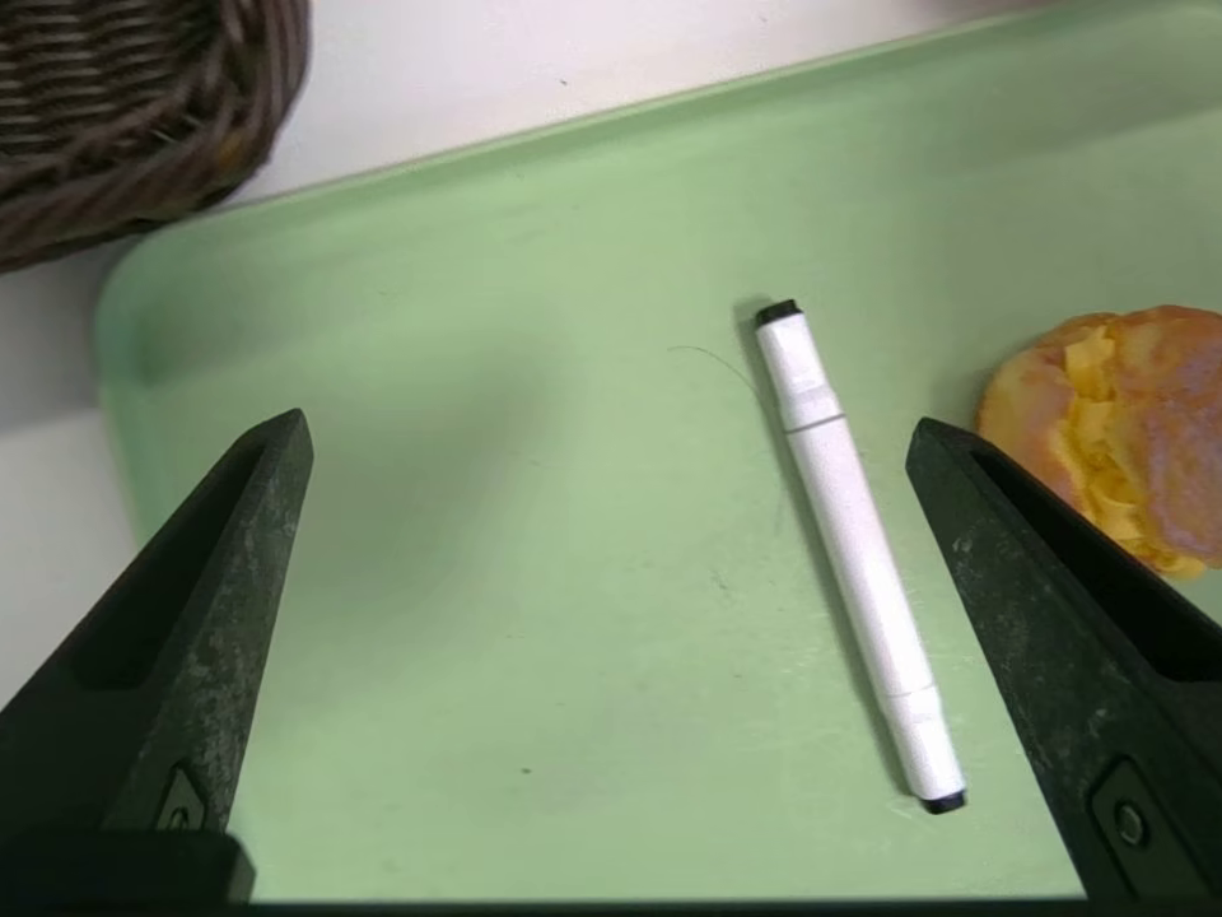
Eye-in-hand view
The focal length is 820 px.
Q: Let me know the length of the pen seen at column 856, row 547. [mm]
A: roughly 153 millimetres
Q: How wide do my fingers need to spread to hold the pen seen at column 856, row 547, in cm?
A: roughly 1.7 centimetres
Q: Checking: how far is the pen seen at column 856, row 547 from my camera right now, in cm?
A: roughly 23.6 centimetres
